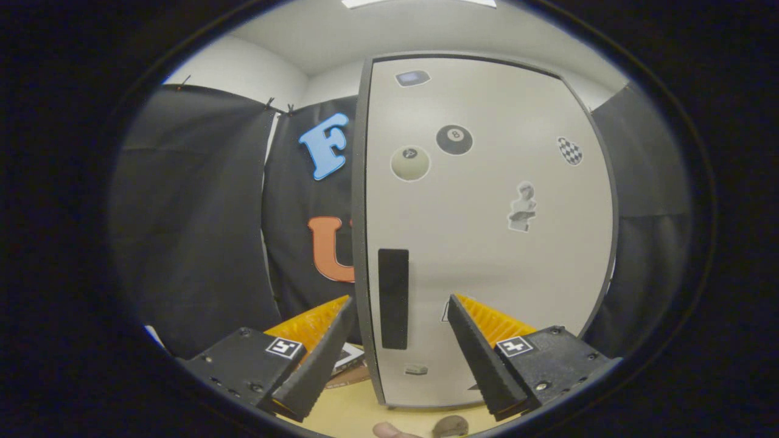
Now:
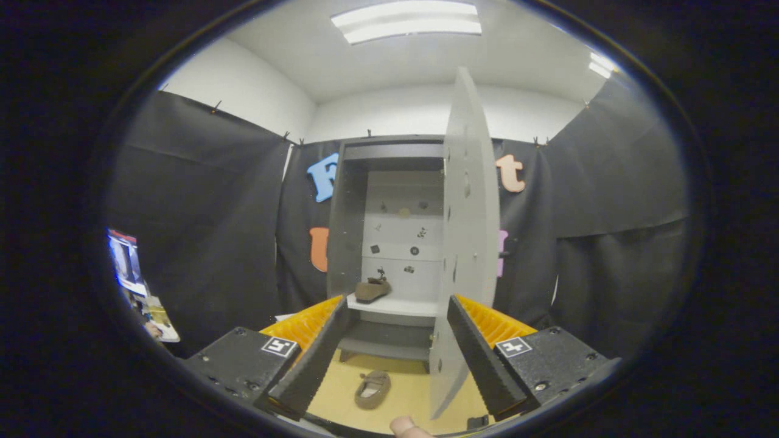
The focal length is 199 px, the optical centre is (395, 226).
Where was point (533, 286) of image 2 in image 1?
hidden
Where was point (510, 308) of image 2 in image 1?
hidden
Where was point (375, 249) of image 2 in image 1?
hidden
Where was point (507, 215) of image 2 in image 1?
hidden
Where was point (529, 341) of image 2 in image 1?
on the gripper
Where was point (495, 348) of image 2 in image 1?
on the gripper
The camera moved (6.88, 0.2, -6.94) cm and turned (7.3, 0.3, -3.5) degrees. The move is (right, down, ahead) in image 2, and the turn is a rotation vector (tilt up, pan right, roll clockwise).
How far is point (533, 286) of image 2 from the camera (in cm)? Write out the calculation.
In image 1: hidden, so can't triangulate
Estimated depth ≈ 66.0 cm
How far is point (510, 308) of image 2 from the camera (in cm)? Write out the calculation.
In image 1: hidden, so can't triangulate
Estimated depth ≈ 66.1 cm
